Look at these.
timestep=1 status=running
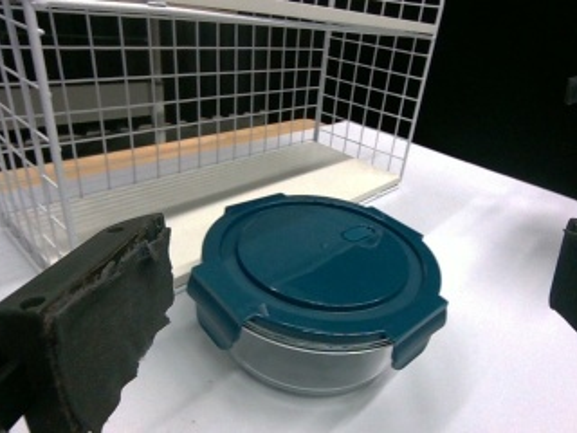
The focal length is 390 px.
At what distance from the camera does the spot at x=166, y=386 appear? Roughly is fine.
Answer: 23 cm
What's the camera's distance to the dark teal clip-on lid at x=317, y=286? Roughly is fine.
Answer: 21 cm
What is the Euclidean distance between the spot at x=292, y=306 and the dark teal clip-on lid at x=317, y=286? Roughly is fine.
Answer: 2 cm
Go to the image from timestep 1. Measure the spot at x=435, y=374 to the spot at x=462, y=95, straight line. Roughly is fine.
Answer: 70 cm
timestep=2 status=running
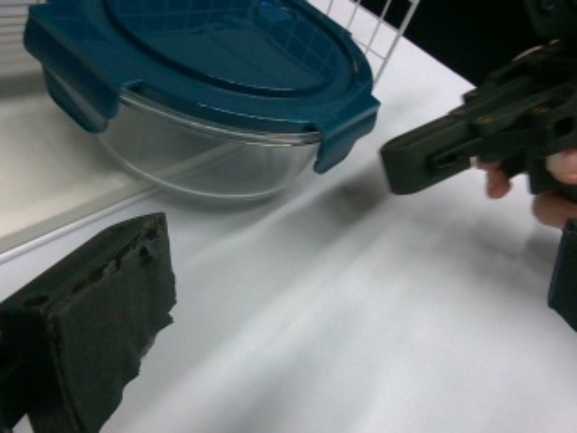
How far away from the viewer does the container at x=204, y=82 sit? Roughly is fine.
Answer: 16 cm
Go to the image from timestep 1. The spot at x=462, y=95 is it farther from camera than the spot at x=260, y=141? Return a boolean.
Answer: true
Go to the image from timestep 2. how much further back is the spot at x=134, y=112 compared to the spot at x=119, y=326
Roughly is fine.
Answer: 8 cm
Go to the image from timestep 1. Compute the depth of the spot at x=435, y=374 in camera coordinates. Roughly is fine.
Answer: 25 cm
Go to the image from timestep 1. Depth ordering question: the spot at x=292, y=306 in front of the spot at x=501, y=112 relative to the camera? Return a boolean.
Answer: true
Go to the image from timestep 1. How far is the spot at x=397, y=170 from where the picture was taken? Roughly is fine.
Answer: 56 cm
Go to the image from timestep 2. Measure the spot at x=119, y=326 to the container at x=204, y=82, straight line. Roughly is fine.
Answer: 12 cm
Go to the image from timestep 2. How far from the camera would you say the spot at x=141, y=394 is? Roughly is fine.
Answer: 15 cm
